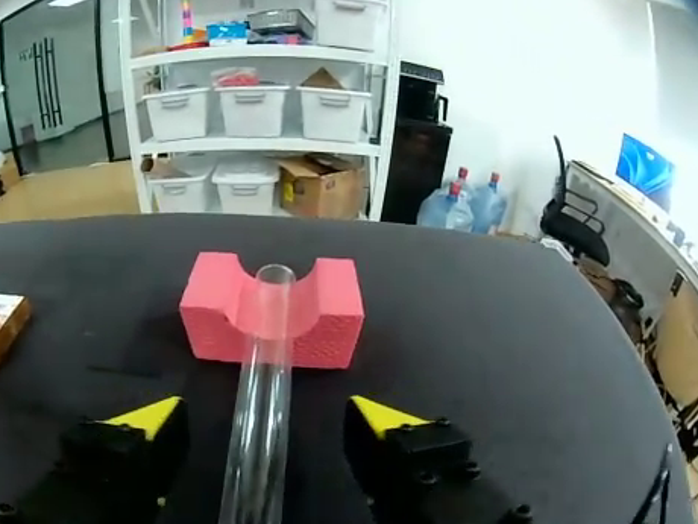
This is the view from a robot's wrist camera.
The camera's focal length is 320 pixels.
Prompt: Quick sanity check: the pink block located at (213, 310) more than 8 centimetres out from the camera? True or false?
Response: True

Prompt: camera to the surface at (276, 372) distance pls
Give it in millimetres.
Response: About 108 millimetres

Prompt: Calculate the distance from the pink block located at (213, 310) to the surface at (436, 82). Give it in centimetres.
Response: About 181.1 centimetres

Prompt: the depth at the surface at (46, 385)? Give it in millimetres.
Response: About 101 millimetres

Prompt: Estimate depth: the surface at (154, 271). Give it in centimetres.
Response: About 19.5 centimetres

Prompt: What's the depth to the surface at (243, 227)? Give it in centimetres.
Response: About 26.1 centimetres

